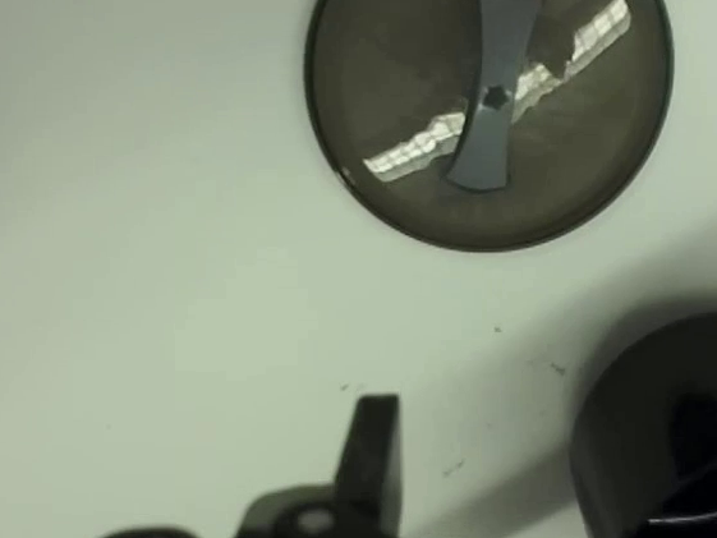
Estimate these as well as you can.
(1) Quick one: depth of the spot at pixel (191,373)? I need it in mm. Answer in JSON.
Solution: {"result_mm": 341}
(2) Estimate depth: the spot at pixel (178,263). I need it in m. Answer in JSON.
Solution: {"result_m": 0.323}
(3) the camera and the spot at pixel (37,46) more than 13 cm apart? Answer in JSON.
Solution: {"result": true}
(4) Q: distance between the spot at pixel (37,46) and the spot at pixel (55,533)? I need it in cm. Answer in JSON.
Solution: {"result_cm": 18.8}
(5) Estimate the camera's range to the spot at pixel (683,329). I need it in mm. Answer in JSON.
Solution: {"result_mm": 308}
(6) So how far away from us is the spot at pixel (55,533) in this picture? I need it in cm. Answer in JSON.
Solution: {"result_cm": 37.5}
